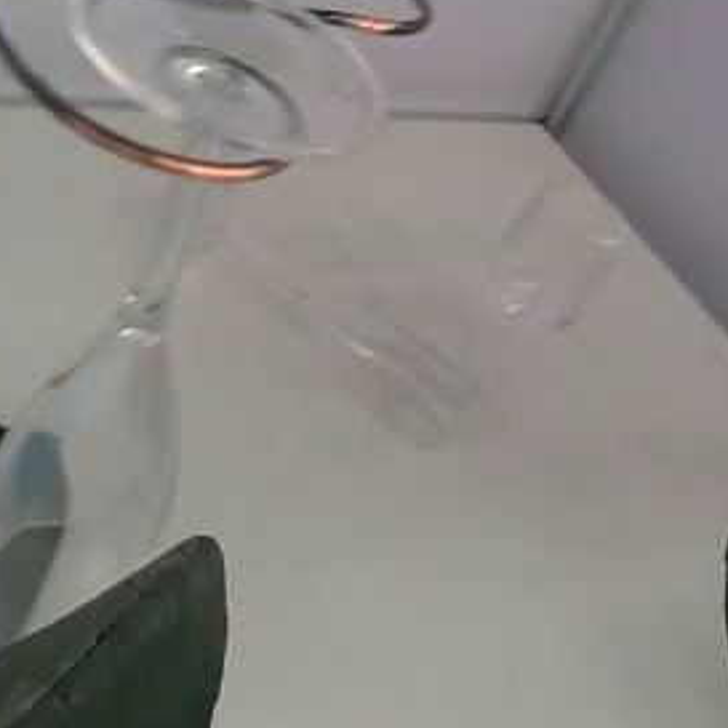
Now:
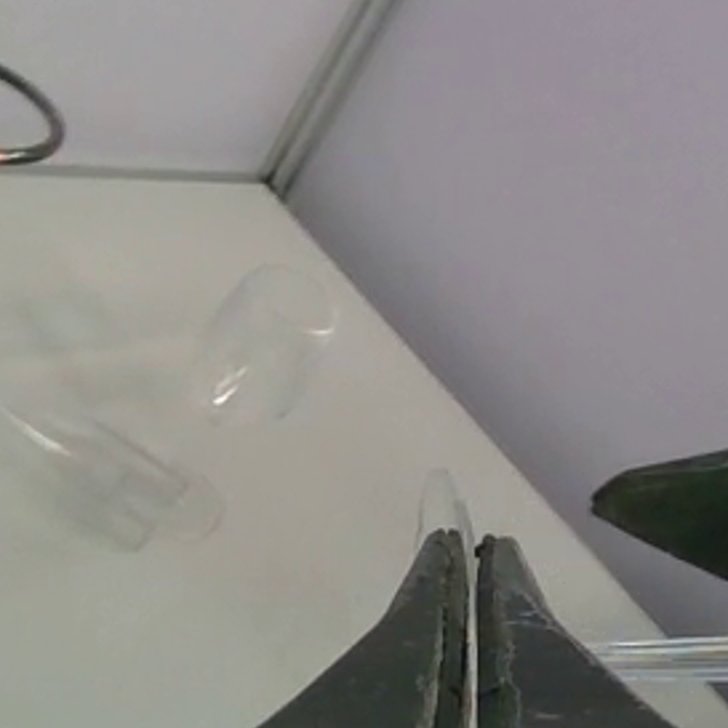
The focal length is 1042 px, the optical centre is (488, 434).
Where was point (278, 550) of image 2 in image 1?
[559, 456]
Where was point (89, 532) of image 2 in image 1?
[393, 427]
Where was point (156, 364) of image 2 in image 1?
[447, 284]
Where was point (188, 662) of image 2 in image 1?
[479, 547]
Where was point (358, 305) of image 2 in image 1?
[632, 236]
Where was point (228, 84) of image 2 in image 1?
[512, 24]
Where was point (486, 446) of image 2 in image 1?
out of view
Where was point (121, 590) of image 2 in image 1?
[421, 479]
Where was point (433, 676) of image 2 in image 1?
on the gripper
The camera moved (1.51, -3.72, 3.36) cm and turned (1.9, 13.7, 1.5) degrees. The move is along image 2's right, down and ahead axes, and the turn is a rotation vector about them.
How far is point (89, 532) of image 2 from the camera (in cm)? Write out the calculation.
Match in image 1: (393, 427)
Lens distortion: small
With the camera's turn undone = (393, 427) rotated by (-1.9, -13.7, -1.5) degrees = (131, 468)
Disparity in y = 468 - 532 = -64 px
Pixels from centre = 468 - 434 = 34 px
Depth = (focal length × move down - pixels from centre × move ahead) / disparity = (1042 × (-3.72) - 34 × 3.36) / (-64) = (-3876.24 - 114.24) / (-64) = -3990.48 / (-64) = 62.4 cm
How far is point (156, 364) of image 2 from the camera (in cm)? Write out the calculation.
Match in image 1: (447, 284)
Lens distortion: small
With the camera's turn undone = (447, 284) rotated by (-1.9, -13.7, -1.5) degrees = (187, 319)
Disparity in y = 319 - 364 = -45 px
Pixels from centre = 319 - 434 = -115 px
Depth = (focal length × move down - pixels from centre × move ahead) / disparity = (1042 × (-3.72) - (-115) × 3.36) / (-45) = (-3876.24 - (-386.4)) / (-45) = -3489.84 / (-45) = 77.6 cm
